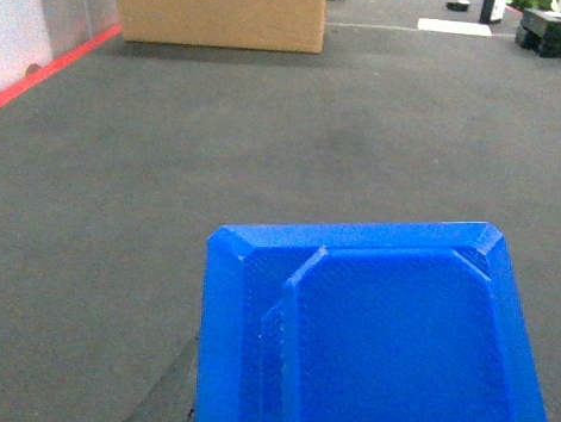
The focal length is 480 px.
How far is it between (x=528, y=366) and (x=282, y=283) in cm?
3.5

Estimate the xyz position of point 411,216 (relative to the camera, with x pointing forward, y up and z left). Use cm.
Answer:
(52.1, -0.6, -14.3)

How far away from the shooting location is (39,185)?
568 mm

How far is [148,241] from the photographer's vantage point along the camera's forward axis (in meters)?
0.477

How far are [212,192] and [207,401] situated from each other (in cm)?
50.3

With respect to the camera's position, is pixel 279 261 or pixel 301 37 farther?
pixel 301 37

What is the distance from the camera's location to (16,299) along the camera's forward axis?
0.403 meters

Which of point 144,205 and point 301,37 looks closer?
point 144,205

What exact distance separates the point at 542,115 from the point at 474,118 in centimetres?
13.9

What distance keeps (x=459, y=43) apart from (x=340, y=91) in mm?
575

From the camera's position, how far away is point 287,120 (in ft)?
2.471

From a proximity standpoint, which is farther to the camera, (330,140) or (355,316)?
(330,140)

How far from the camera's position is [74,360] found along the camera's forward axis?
34.9 cm

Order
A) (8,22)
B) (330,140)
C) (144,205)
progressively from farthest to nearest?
(8,22), (330,140), (144,205)

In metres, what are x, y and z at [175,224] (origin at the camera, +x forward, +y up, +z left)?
(0.501, -0.014, 0.107)

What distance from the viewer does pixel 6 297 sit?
0.404 m

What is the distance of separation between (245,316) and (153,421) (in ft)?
0.067

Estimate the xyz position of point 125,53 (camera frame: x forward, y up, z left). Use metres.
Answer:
(1.061, 0.340, 0.332)

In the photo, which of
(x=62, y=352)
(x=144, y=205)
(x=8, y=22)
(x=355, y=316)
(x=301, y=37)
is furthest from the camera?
(x=301, y=37)

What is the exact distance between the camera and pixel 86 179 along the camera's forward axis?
58.2cm

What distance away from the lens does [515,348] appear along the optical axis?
0.062 m

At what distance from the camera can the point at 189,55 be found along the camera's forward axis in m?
1.060

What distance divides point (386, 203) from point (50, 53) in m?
0.809
